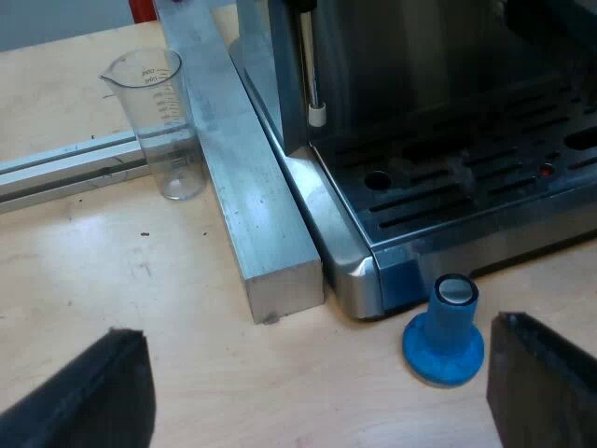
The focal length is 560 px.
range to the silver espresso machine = 421 millimeters
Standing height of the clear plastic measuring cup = 113 millimeters
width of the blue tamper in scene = 47 millimeters
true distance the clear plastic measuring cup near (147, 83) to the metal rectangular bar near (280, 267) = 193 millimeters
